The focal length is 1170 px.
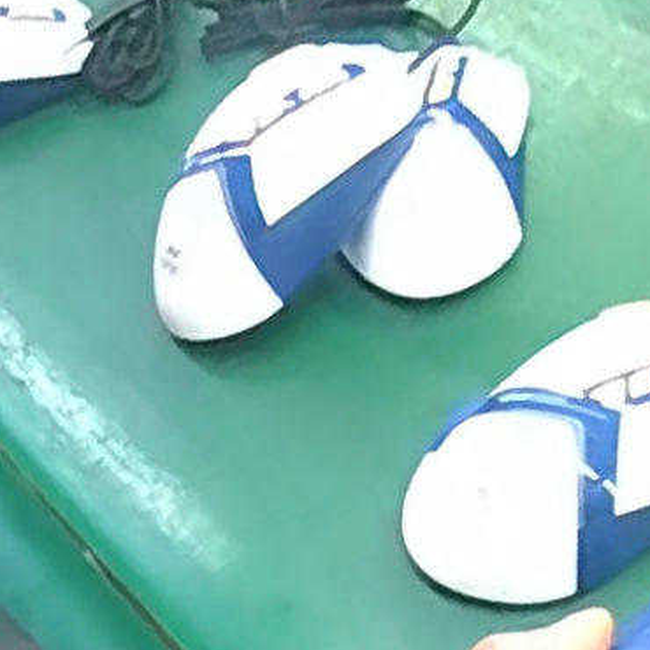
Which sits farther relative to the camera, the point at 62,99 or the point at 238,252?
the point at 62,99

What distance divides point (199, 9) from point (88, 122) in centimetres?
7.9

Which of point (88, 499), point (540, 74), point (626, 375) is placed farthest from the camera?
point (540, 74)

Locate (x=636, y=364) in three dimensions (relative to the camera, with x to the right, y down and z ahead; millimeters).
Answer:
(96, 13, 364)

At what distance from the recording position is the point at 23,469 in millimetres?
419

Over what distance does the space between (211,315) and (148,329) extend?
4.7cm

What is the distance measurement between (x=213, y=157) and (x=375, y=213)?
6.2cm

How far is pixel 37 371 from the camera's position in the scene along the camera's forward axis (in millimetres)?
451

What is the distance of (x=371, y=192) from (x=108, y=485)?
0.467ft

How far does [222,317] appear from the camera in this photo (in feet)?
1.388

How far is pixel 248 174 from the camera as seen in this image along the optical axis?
16.63 inches

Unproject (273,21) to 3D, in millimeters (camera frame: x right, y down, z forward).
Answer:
(-25, -142, 567)

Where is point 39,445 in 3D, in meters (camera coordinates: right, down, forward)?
(-0.106, 0.044, 0.426)

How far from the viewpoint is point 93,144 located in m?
0.540

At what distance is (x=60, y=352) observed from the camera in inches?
18.21

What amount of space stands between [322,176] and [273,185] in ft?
0.058

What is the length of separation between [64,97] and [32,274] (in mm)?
107

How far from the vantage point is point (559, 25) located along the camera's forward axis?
0.554 metres

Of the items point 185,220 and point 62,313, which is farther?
point 62,313

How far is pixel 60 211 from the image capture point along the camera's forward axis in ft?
1.683

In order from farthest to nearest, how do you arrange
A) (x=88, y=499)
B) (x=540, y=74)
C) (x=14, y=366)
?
1. (x=540, y=74)
2. (x=14, y=366)
3. (x=88, y=499)

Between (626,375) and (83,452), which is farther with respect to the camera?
(83,452)

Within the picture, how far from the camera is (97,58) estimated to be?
557mm
